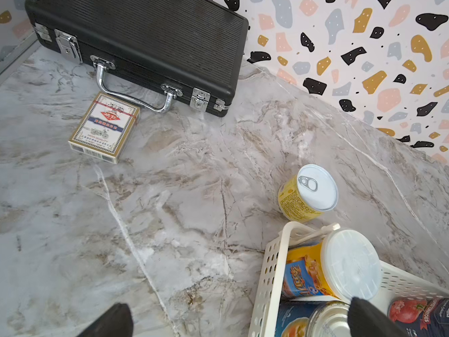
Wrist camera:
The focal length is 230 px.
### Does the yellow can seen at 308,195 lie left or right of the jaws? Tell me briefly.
Right, no doubt.

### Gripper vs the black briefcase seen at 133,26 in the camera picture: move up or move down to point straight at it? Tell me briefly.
Should be up.

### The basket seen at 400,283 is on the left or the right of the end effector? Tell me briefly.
Right!

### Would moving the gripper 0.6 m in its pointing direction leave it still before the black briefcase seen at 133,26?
No.

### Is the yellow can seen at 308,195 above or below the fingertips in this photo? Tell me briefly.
The yellow can seen at 308,195 appears above the fingertips in the photo.

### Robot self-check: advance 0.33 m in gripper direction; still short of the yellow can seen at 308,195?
No.

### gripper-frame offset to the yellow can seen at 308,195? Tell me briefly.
Move 0.102 m right, 0.079 m down and 0.234 m forward.

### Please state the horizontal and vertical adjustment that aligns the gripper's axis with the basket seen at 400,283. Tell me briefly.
Move the gripper 0.239 m right and 0.189 m down.

